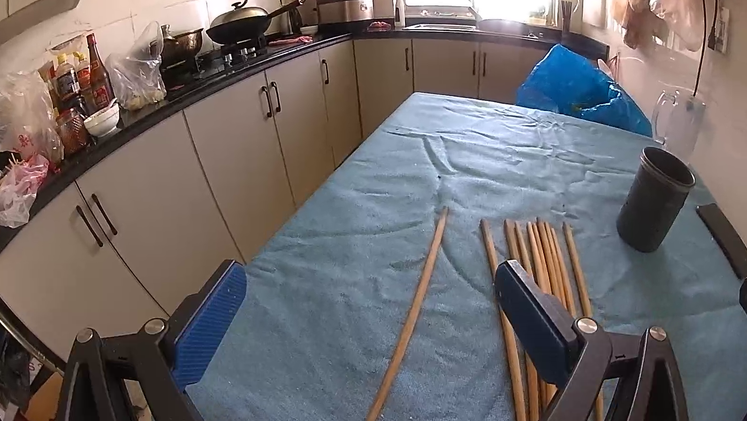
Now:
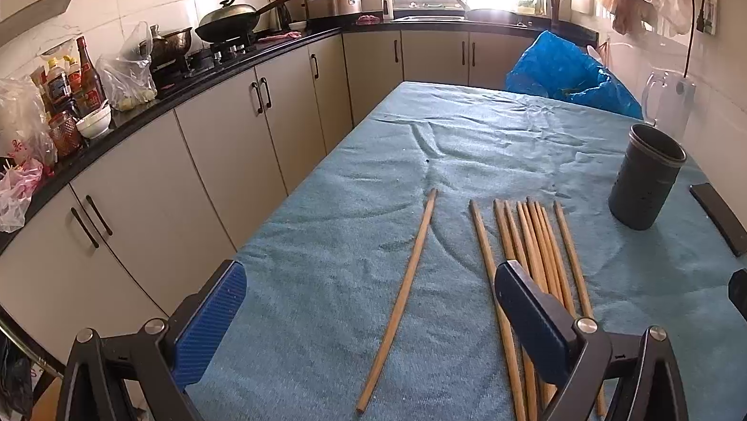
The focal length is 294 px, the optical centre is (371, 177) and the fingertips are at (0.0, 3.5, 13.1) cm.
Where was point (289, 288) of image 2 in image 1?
[299, 305]
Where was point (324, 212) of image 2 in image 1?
[334, 227]
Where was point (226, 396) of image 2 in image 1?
[235, 412]
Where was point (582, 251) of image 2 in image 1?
[589, 273]
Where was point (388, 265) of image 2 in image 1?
[398, 284]
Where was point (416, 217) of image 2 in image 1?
[427, 235]
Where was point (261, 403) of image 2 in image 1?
[270, 418]
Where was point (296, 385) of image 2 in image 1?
[305, 402]
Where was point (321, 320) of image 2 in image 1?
[330, 339]
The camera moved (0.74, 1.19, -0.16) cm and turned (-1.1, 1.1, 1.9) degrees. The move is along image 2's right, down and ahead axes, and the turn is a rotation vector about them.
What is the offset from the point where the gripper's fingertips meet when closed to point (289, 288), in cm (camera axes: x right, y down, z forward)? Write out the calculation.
Same point in image 1: (299, 305)
Lens distortion: too large to triangulate
Depth ≈ 23.2 cm
Right of the camera ≈ -7.0 cm
Down from the camera ≈ 9.5 cm
From the fingertips = (right, down, depth) - fingertips = (-7.0, 9.5, 23.2) - (0.0, 3.5, 13.1) = (-7.0, 6.0, 10.1) cm
Would the fingertips close on that exact spot? no
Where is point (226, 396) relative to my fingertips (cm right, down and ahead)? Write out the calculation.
Same point in image 1: (235, 412)
Lens distortion: too large to triangulate
Depth ≈ 14.7 cm
Right of the camera ≈ -10.4 cm
Down from the camera ≈ 15.7 cm
From the fingertips = (right, down, depth) - fingertips = (-10.4, 15.7, 14.7) - (0.0, 3.5, 13.1) = (-10.4, 12.2, 1.6) cm
Would the fingertips close on that exact spot? no
